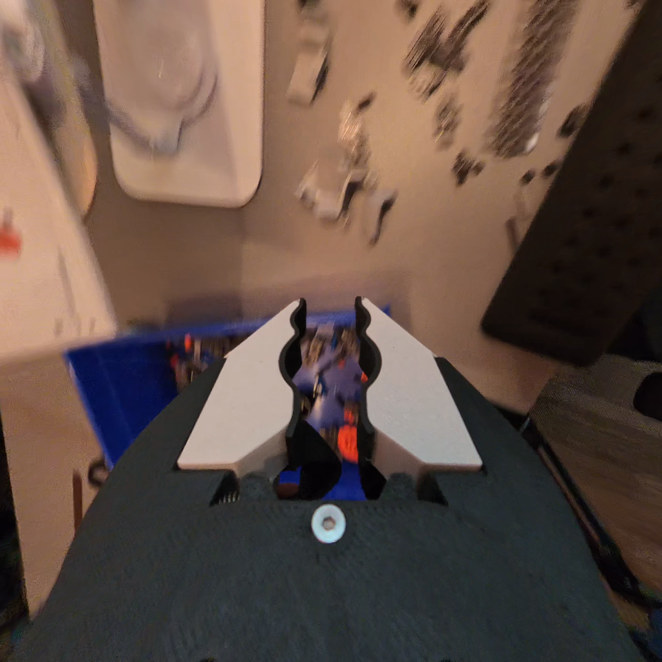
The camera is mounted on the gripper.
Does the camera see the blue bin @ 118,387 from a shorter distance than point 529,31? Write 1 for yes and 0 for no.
0
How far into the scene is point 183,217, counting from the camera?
Approximately 30.1 cm.
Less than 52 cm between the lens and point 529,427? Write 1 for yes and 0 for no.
1
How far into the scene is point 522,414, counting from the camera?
Roughly 28.1 cm from the viewpoint.
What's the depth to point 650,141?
Approximately 19.1 cm.
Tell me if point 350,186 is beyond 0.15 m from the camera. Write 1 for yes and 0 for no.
1
